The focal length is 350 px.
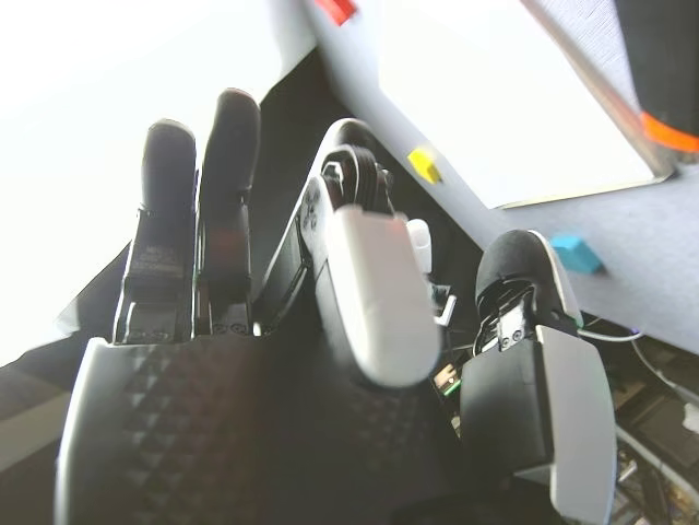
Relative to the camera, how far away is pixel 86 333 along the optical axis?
24.73 inches
